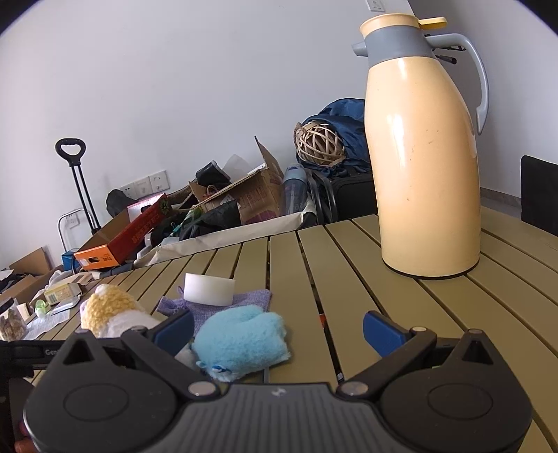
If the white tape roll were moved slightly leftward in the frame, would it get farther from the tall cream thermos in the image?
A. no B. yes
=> B. yes
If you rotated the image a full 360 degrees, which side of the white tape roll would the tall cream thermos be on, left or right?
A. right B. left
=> A. right
